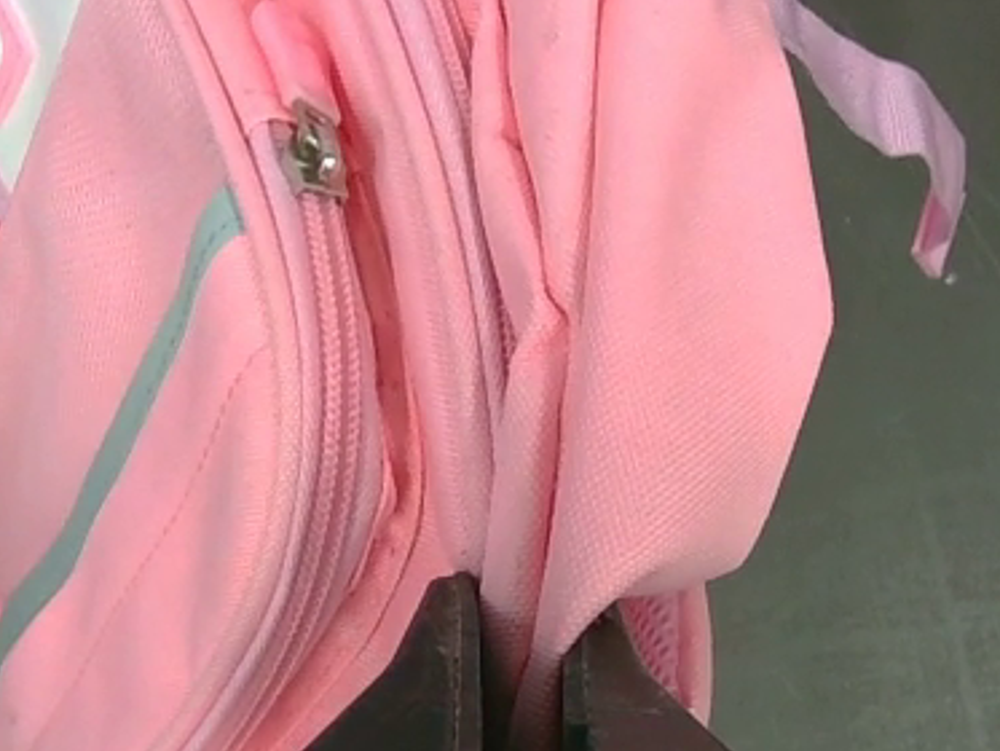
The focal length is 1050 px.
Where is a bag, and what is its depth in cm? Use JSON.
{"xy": [264, 232], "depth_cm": 15.0}
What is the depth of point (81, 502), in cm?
18.0
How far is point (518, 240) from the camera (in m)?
0.132
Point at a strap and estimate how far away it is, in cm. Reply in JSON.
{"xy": [883, 97], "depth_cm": 43.7}
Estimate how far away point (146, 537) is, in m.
0.169
